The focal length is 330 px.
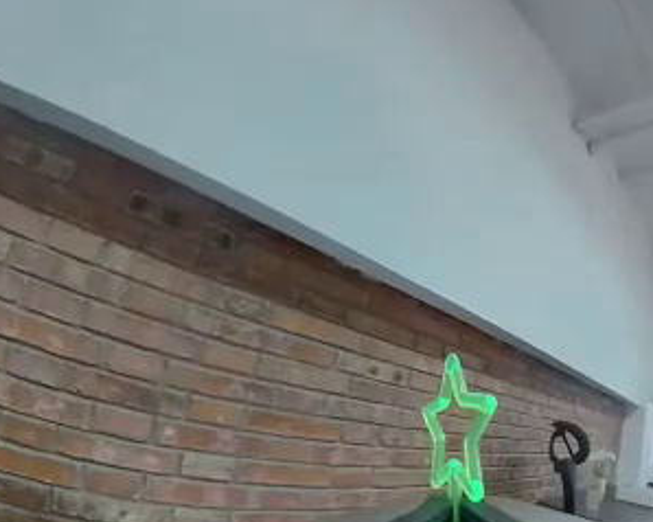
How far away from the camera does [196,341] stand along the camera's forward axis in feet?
2.315

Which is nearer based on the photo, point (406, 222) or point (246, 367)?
point (246, 367)

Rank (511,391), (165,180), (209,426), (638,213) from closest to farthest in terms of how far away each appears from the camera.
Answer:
(209,426) → (165,180) → (511,391) → (638,213)

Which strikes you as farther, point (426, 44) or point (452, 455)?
point (426, 44)

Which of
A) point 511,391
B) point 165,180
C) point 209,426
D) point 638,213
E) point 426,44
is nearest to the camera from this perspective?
point 209,426

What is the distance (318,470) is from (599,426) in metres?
2.045

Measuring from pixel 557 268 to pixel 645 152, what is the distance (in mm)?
1623

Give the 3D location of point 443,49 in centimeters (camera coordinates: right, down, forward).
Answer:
(34.5, -74.8, 104.1)

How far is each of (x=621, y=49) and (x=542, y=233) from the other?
1.390 meters

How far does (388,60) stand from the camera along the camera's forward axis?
90.6cm

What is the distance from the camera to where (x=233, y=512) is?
25.05 inches

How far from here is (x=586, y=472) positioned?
1159 millimetres

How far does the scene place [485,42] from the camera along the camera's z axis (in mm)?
1192

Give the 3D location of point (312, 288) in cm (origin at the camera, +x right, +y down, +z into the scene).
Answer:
(-3.6, 6.6, 84.2)

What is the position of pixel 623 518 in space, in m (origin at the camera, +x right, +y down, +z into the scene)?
(1.239, 1.141, 0.771)

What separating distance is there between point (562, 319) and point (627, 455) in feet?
6.239

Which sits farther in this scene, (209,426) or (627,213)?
(627,213)

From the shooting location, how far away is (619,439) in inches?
65.81

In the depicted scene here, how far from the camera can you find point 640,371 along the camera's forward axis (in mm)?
1686

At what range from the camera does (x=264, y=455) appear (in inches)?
27.57

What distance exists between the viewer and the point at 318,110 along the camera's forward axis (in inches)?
30.49

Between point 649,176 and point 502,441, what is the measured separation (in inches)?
93.98

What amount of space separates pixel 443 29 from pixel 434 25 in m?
0.041
